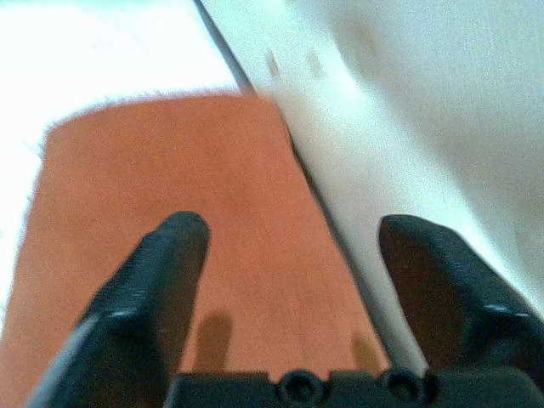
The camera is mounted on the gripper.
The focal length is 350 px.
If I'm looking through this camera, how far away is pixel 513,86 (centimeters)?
13.8 centimeters
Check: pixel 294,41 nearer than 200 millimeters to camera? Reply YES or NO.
NO
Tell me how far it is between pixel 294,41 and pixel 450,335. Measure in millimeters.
293 millimeters
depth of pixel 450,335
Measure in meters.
0.069 meters
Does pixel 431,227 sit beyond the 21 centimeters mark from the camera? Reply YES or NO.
NO
